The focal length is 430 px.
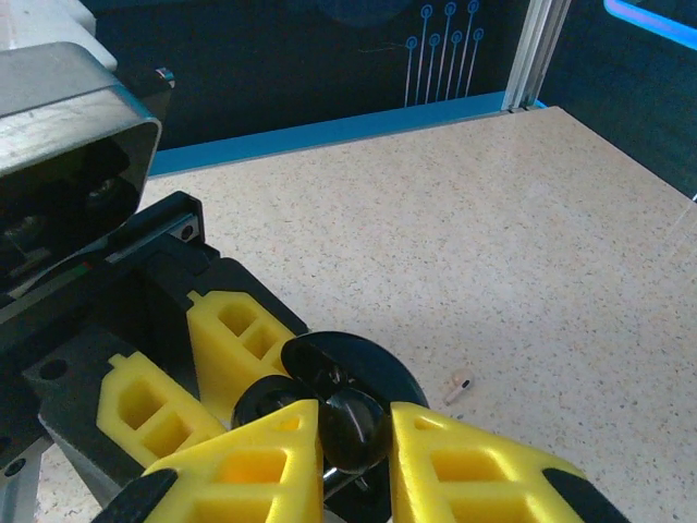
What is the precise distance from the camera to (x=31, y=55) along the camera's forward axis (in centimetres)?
7.7

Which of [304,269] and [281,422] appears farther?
[304,269]

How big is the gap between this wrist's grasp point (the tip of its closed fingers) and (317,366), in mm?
23

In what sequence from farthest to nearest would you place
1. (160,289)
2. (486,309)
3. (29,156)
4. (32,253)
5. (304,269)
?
(304,269) → (486,309) → (160,289) → (32,253) → (29,156)

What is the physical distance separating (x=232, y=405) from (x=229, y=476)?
70 millimetres

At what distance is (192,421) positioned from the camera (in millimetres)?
110

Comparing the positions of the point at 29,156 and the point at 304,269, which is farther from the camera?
the point at 304,269

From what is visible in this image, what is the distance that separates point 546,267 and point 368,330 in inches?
7.88

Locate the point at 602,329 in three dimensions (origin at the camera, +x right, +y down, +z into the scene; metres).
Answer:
(0.229, 0.058, 0.383)

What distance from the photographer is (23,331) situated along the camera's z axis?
0.11 metres

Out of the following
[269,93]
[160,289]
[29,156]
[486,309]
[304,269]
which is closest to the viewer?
[29,156]

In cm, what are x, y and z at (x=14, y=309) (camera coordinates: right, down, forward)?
(-8.7, 1.1, 11.0)

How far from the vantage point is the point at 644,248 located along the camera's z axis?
0.46 metres

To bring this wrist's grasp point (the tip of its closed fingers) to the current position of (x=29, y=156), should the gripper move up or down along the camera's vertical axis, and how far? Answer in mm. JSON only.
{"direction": "up", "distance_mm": 52}

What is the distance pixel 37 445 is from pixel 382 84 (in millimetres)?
626

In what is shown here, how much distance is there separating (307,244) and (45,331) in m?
0.35

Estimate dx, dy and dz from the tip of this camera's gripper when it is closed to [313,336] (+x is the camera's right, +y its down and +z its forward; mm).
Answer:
(-11, -16, 20)

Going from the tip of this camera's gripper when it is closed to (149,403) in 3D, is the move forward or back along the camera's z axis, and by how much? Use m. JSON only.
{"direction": "forward", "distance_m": 0.019}

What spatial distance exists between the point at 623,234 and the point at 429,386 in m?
0.30

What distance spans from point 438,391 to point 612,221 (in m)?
0.31

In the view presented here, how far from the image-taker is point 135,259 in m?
0.13

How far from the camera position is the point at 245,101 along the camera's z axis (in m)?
0.59

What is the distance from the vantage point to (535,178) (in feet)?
1.77

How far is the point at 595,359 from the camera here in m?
0.36

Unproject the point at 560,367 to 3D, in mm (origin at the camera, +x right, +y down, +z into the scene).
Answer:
(177, 86, 356)

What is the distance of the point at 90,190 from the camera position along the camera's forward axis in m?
0.09

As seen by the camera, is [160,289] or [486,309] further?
[486,309]
